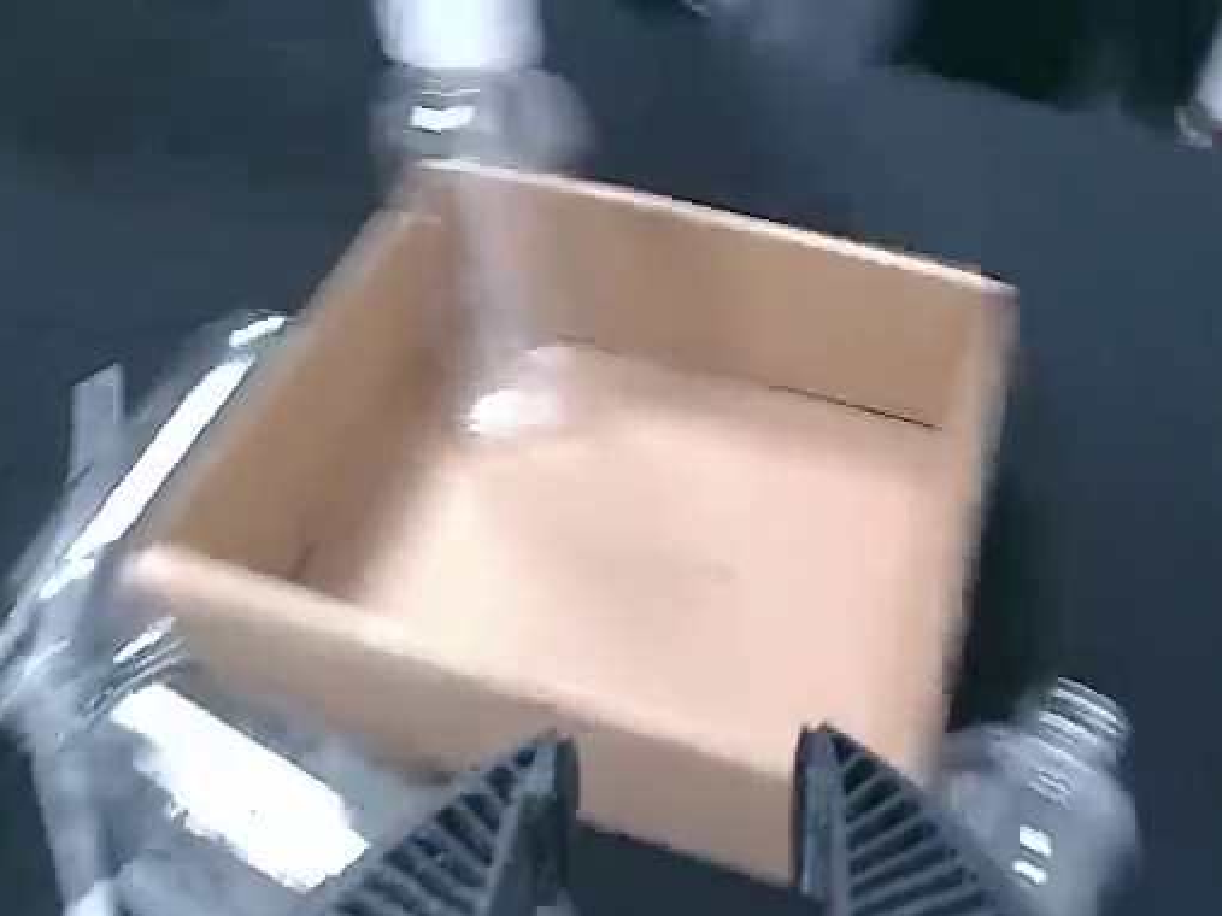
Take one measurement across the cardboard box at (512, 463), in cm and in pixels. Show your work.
True size ≈ 15.9 cm
Edge pixels: (260, 383), (961, 605)
Apparent size = √((961 - 260)² + (605 - 383)²) = 735 px
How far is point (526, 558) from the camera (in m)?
0.276
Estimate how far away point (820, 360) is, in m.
0.308
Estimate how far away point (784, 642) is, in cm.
26.5
